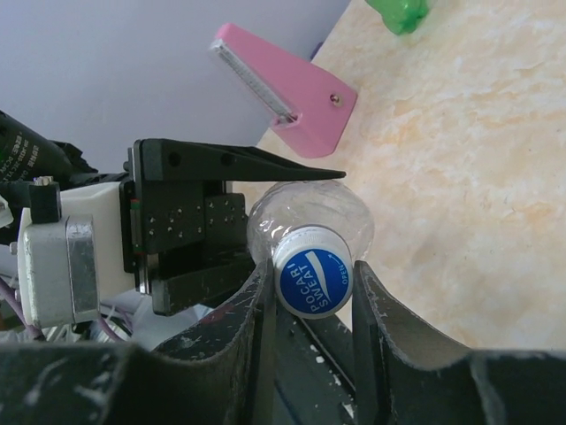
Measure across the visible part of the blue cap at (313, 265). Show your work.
Real span ≈ 3.4 cm
Edges: (313, 225), (313, 319)
Span in pixels = 319 - 225 = 94 px
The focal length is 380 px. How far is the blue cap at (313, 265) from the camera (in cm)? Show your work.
Depth = focal length * real span / span in pixels = 380 * 3.4 / 94 = 13.7 cm
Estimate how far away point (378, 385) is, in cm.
6.7
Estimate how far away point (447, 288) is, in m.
0.324
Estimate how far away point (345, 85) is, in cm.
54.5
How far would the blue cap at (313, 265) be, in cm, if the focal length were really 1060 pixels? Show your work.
Depth = focal length * real span / span in pixels = 1060 * 3.4 / 94 = 38.3 cm
